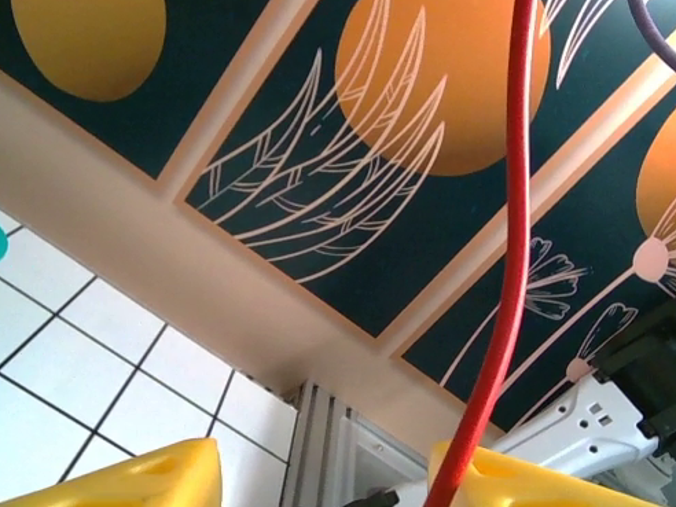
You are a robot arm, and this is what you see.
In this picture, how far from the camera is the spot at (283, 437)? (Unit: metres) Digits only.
0.635
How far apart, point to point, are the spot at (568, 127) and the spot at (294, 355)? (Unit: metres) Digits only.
0.440
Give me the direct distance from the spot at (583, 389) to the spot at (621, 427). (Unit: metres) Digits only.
0.036
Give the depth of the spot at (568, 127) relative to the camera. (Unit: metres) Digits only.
0.610
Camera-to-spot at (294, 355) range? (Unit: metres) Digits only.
0.745
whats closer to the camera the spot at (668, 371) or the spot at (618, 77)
spot at (668, 371)
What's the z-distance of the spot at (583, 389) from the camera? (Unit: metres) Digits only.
0.412
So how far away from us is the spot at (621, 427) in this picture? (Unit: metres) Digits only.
0.388
